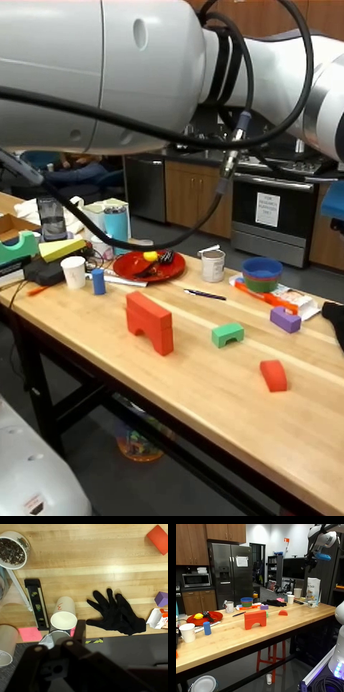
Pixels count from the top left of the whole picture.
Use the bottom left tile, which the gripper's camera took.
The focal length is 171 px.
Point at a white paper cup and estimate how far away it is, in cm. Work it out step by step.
Location: (66, 606)
Opposite edges: (60, 629), (71, 598)
Size in the image = √((71 - 60)² + (629 - 598)²) = 33 px
Real size ≈ 10.7 cm
Depth = focal length · real size / size in the image = 171 · 10.7 / 33 = 55.4 cm
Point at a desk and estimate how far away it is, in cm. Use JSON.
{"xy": [92, 575], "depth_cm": 52.7}
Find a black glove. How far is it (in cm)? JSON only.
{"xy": [113, 615], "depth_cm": 59.4}
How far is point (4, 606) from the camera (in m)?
0.579
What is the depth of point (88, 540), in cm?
45.8
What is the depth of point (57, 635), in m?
0.562
